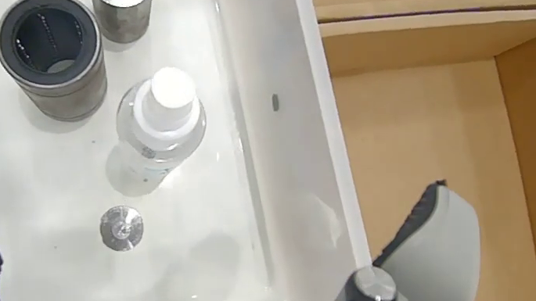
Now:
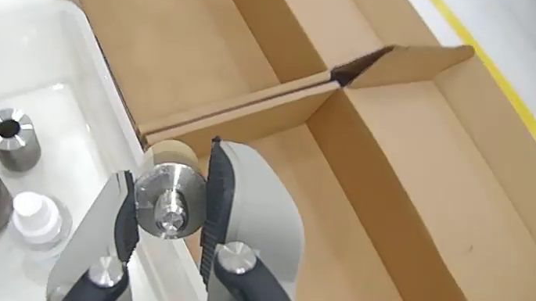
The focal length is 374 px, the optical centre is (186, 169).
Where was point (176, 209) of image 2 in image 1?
moved
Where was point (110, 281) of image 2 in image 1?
moved
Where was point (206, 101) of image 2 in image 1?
out of view
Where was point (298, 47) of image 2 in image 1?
out of view
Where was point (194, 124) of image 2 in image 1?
[381, 23]
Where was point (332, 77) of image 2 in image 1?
out of view
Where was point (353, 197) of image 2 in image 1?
[527, 171]
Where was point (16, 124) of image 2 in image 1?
out of view
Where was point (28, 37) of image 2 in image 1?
out of view
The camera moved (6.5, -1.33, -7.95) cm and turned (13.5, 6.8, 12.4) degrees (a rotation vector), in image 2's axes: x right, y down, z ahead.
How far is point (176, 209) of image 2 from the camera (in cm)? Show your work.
Same point in image 1: it moved, so can't triangulate
Depth by eye ≈ 11.9 cm
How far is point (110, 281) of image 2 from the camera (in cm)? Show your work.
Same point in image 1: it moved, so can't triangulate
Depth by eye ≈ 8.4 cm
